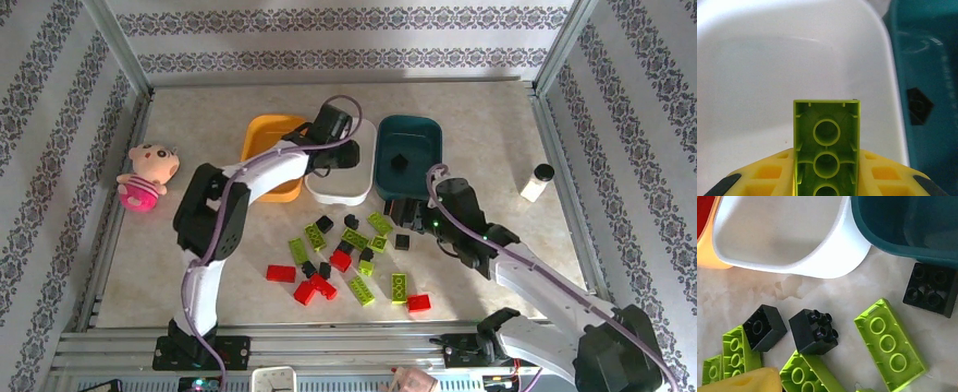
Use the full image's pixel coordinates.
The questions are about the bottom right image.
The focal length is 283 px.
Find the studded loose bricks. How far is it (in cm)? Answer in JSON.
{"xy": [890, 344], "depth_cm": 21.1}
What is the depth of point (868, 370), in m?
0.223
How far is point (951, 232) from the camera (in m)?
0.217
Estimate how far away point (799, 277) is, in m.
0.291
